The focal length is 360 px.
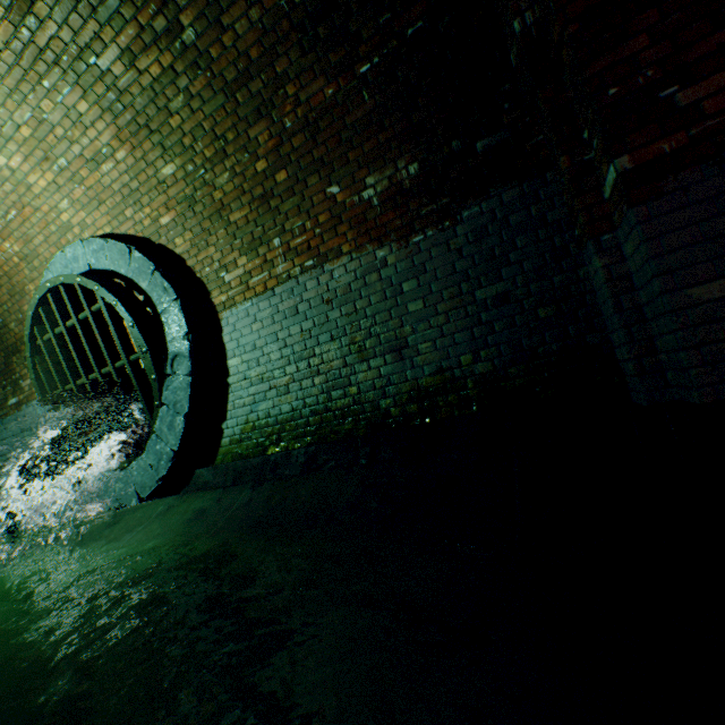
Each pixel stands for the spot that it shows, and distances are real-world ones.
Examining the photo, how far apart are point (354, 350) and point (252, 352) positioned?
4.08 ft

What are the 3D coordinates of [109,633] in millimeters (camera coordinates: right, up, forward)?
(-1461, -1566, 2092)

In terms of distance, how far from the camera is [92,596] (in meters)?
2.60

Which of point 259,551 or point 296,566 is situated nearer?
point 296,566

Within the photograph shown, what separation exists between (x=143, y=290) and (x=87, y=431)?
2.32 metres

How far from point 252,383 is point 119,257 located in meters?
2.30

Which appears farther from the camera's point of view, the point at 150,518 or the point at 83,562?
the point at 150,518

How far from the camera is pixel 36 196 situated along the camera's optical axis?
4441 mm

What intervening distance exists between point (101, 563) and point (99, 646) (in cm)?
151

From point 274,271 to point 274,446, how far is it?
1814mm

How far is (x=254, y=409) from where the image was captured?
388 centimetres

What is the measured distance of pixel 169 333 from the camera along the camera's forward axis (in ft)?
13.4

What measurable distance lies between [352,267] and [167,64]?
2.51 m

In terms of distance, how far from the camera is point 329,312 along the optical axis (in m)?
3.46

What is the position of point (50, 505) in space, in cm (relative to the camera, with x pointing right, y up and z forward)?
(-482, -221, 560)

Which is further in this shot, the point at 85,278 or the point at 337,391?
the point at 85,278

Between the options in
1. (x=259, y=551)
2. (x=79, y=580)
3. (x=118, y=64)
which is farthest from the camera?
(x=118, y=64)

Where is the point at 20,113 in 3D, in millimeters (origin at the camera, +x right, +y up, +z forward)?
(-3502, 2549, 3717)

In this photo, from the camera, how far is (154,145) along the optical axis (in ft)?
12.5

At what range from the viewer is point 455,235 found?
292 centimetres

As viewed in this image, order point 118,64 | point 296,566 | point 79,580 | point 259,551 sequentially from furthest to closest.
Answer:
1. point 118,64
2. point 79,580
3. point 259,551
4. point 296,566

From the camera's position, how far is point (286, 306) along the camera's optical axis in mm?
3689

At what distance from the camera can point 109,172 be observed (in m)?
4.09
